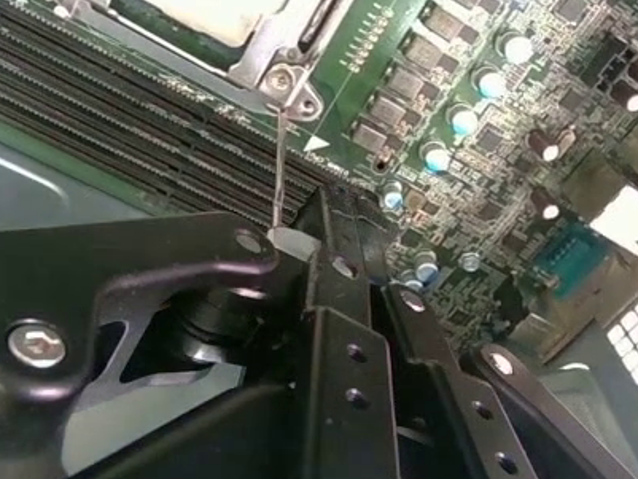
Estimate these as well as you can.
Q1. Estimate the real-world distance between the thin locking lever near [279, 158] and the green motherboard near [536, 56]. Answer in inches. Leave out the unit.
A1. 3.4

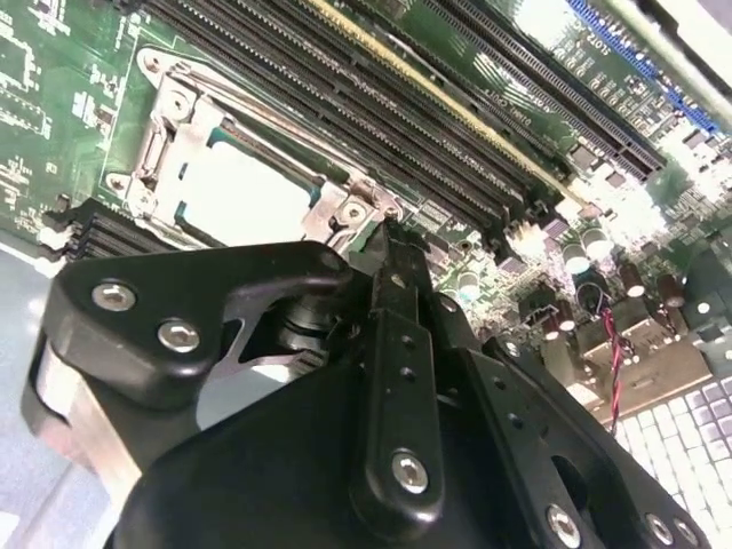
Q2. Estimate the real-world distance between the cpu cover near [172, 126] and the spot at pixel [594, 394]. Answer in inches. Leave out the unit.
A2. 7.5

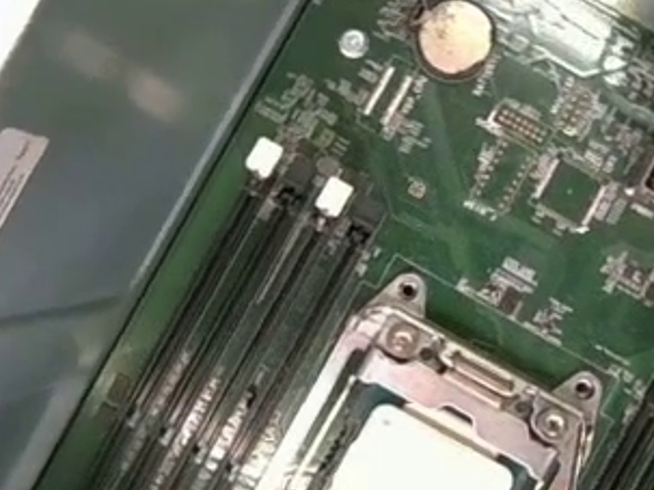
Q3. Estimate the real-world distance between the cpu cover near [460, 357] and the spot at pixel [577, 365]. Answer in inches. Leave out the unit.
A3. 1.3

